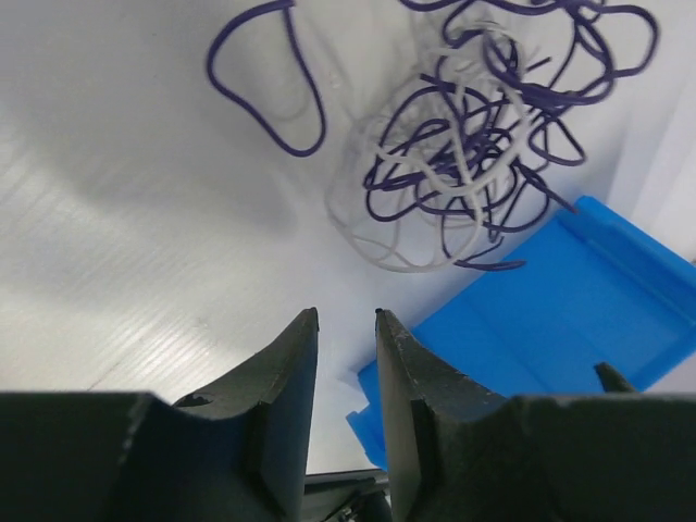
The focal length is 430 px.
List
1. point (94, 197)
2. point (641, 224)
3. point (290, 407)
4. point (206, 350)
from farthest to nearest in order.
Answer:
point (641, 224), point (206, 350), point (94, 197), point (290, 407)

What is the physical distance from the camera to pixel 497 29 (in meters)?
0.139

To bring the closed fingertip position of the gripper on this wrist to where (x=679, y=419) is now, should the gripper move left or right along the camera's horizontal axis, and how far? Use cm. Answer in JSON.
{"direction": "right", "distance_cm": 2.6}

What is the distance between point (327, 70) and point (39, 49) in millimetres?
68

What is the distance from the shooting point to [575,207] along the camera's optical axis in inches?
11.28

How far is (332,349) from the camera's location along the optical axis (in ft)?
0.828

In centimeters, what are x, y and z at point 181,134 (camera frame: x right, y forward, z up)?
(-4.5, 11.2, 3.5)

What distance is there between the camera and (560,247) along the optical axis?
0.927 ft

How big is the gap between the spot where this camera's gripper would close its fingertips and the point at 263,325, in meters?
0.061

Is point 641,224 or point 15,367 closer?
point 15,367

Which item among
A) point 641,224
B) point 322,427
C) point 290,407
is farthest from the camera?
point 641,224

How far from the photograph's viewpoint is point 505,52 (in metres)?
0.146

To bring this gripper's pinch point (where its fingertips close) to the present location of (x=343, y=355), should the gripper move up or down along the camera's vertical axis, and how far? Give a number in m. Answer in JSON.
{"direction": "down", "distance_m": 0.037}

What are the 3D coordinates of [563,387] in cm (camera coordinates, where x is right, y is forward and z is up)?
(12.3, 24.5, -6.9)

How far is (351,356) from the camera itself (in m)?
0.274

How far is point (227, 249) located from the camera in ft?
0.493

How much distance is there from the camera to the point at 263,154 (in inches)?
5.13

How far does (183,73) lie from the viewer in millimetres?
102

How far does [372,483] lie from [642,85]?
604mm

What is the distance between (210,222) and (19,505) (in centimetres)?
11.6

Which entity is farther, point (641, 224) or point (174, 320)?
point (641, 224)

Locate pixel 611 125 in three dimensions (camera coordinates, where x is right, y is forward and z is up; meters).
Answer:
(0.150, 0.242, 0.081)

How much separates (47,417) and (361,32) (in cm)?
11.9

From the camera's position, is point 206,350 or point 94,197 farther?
point 206,350

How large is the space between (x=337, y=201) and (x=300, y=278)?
4.1 centimetres

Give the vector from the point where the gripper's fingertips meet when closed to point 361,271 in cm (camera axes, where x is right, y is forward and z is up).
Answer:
(0.7, 5.8, 1.5)

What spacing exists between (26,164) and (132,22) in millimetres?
41
